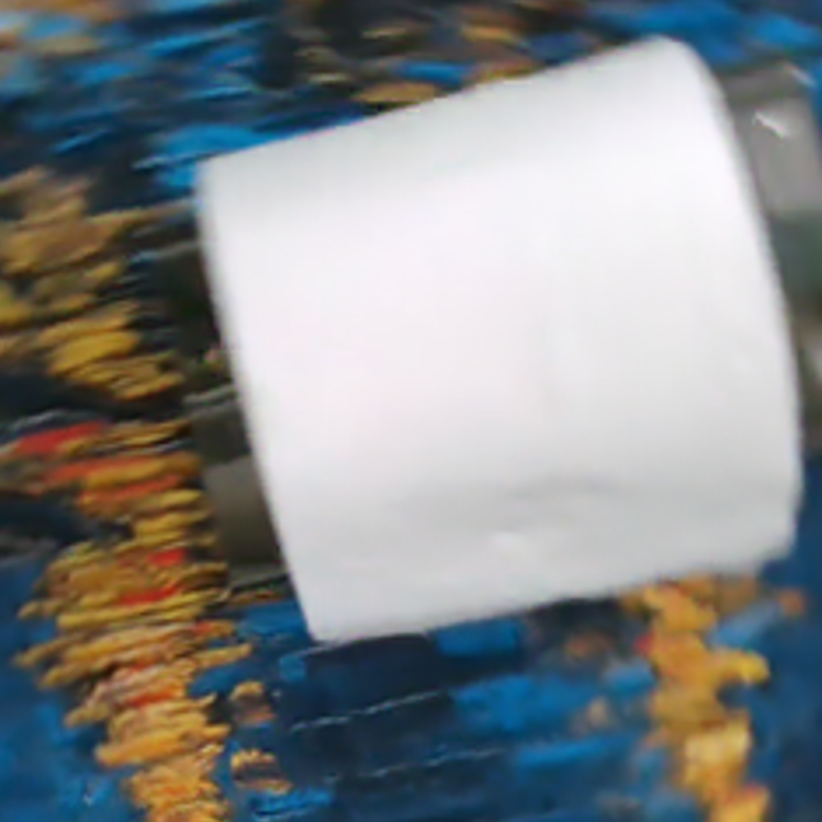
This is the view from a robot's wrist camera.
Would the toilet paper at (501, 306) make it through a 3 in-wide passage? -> no
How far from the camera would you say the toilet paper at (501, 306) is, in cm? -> 32.0 cm
